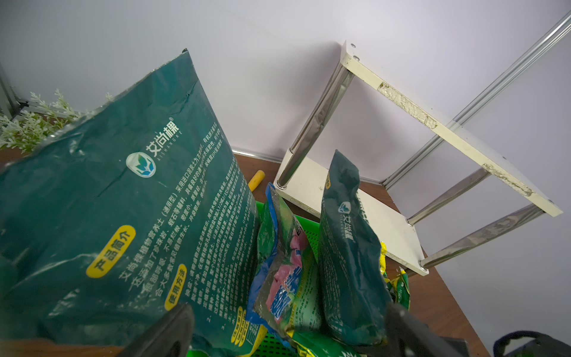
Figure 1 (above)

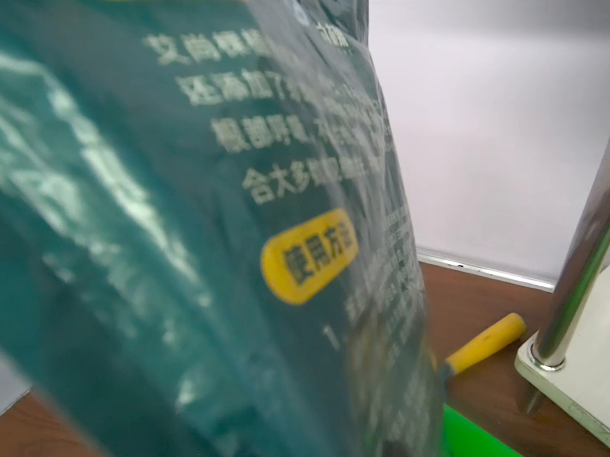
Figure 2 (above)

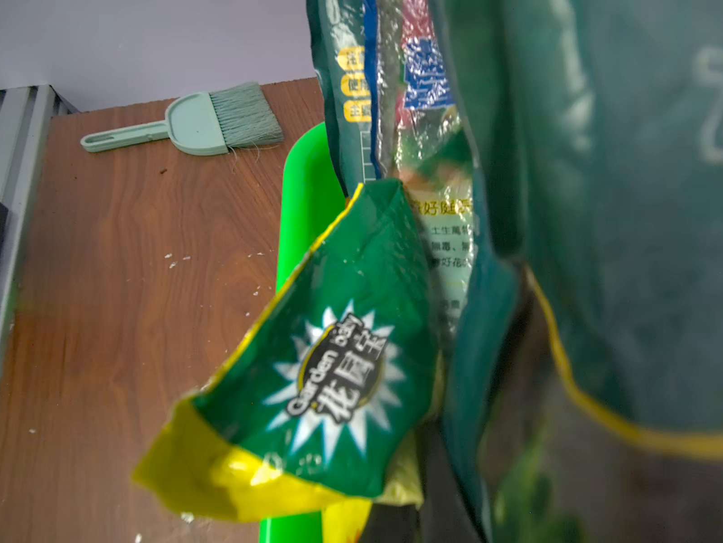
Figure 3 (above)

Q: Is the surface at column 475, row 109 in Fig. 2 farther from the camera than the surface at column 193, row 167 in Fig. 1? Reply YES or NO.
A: YES.
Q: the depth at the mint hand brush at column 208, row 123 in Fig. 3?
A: Roughly 0.402 metres.
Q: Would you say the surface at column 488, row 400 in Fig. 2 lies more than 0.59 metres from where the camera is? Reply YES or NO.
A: NO.
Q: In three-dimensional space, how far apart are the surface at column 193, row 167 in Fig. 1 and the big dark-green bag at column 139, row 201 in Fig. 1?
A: Roughly 0.056 metres.
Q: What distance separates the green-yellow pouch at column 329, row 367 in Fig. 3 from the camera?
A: Roughly 0.076 metres.
